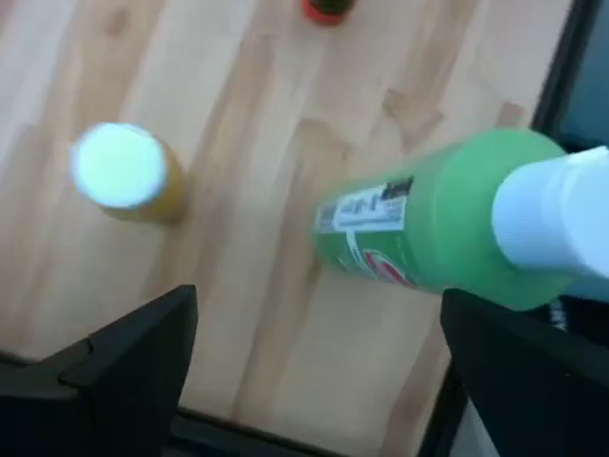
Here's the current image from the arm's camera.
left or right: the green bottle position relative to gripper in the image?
right
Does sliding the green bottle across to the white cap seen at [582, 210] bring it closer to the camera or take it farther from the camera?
closer
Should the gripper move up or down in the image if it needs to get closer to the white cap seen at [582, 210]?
up
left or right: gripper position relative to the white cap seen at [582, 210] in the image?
left
